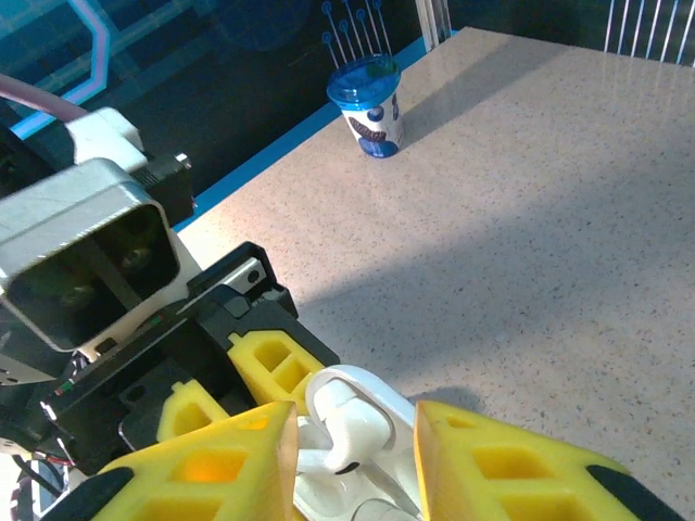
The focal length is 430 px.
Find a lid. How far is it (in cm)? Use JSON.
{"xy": [361, 86], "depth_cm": 53.2}
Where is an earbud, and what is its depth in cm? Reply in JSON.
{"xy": [358, 428], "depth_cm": 11.0}
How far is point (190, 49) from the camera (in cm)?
60.1
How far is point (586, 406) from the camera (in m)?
0.319
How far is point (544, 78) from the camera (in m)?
0.584
